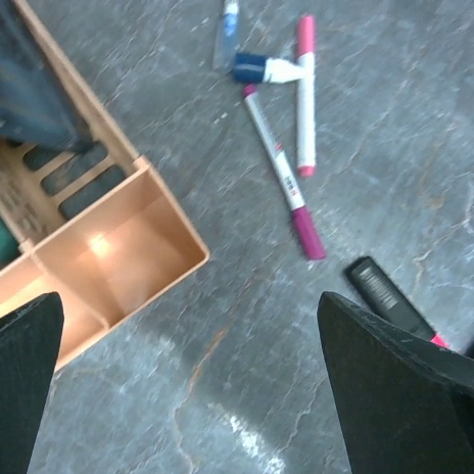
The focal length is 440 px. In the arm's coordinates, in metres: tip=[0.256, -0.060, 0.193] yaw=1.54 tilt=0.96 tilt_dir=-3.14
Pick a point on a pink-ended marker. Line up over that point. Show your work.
Pink-ended marker: pixel (303, 224)
Going straight down, the gripper lands at: (204, 290)
Error right in the picture ≈ 0.074 m
Error up in the picture ≈ 0.047 m
Picture right, in the arm's axes = (cos(yaw), sin(yaw)) = (cos(1.54), sin(1.54)) = (0.031, 1.000)
Picture up, in the arm's axes = (-sin(yaw), cos(yaw)) = (-1.000, 0.031)
Move = error right · picture right + error up · picture up = 0.074 · (0.031, 1.000) + 0.047 · (-1.000, 0.031) = (-0.045, 0.075) m
Target = tip + move = (0.256, -0.060) + (-0.045, 0.075) = (0.211, 0.015) m
Length of the move = √((-0.045)² + 0.075²) = 0.087 m
Lined up before the move (within 0.02 m)? 0.087 ≥ 0.02, so no
